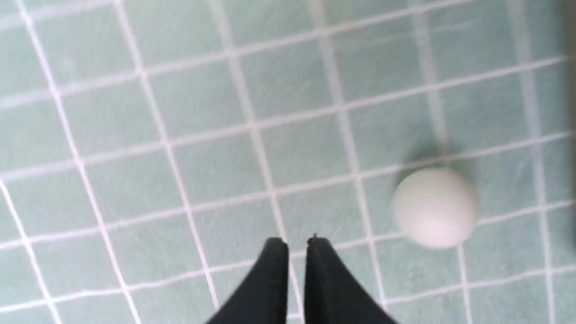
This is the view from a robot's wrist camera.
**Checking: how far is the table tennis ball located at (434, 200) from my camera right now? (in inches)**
8.6 in.

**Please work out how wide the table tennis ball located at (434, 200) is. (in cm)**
4.6 cm.

